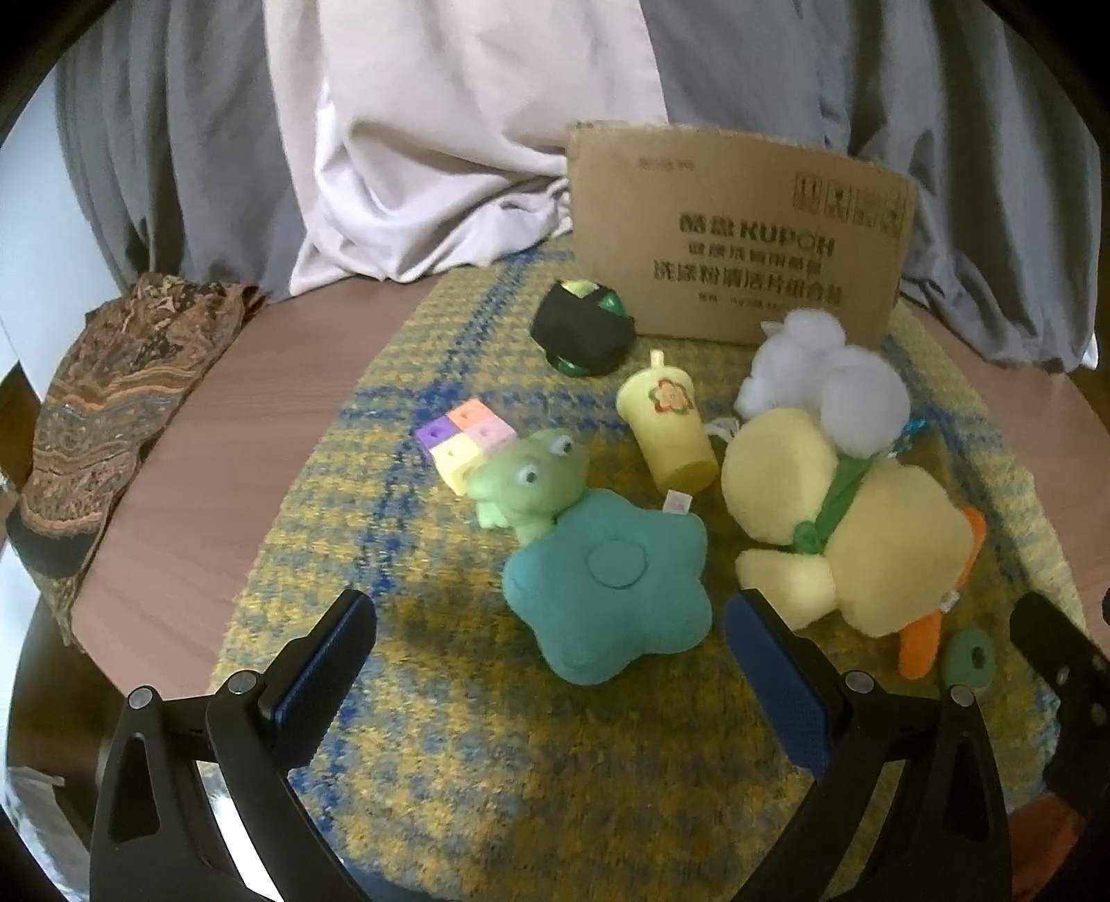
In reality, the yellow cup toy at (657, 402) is 3.2 centimeters wide.
